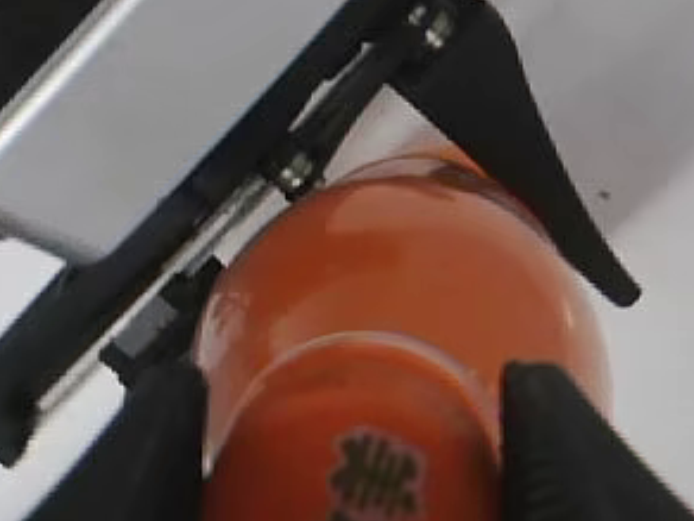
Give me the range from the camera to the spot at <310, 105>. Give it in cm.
21.3 cm.
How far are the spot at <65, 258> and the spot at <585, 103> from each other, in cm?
21.5 cm.
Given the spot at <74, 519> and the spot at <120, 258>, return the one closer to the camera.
The spot at <74, 519>.
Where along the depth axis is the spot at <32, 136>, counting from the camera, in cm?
13.9 cm.
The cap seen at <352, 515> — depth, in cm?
10.3 cm.
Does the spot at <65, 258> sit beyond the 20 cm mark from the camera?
No.
